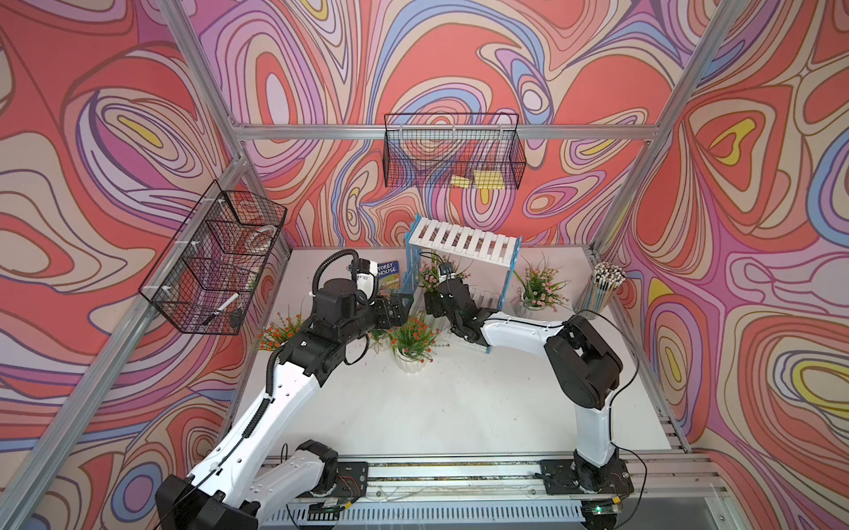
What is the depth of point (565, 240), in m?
1.26
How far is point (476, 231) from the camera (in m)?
0.89
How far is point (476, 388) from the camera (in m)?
0.89
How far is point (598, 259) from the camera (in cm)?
127.0
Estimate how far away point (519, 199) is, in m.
1.12
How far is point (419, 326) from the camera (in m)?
0.83
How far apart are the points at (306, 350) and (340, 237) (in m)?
0.78
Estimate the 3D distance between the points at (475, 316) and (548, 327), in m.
0.20
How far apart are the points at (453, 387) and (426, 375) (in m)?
0.08
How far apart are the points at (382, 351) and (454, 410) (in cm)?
26.2
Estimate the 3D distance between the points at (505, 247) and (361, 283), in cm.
40.4
